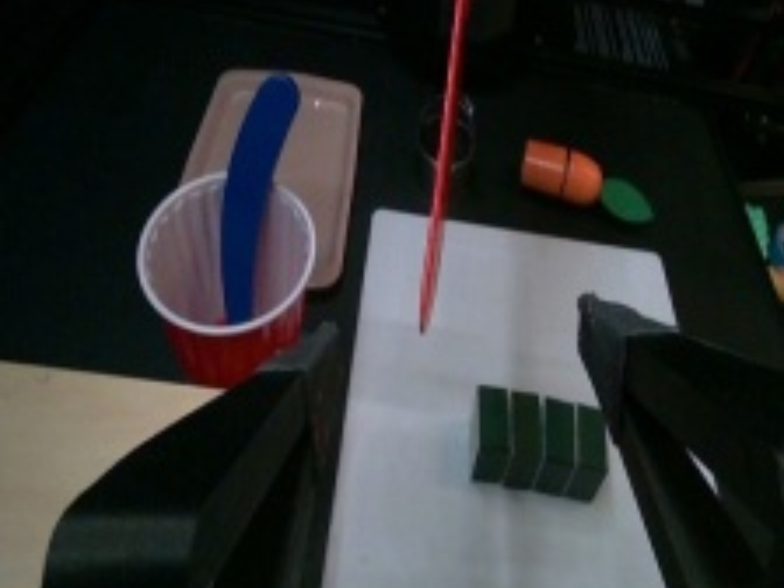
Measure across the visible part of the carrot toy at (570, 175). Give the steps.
Real size ~ 15.4 cm
Endpoints: (524, 159), (649, 204)
Size in the image = sqrt((649 - 524)**2 + (204 - 159)**2) = 133 px
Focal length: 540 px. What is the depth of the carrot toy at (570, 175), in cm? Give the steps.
Depth = focal length * real size / size in the image = 540 * 15.4 / 133 = 62.5 cm
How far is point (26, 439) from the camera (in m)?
0.25
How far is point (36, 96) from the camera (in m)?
0.59
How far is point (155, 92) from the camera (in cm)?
61.3
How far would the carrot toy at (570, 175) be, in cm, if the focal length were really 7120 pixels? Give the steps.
Depth = focal length * real size / size in the image = 7120 * 15.4 / 133 = 824.4 cm
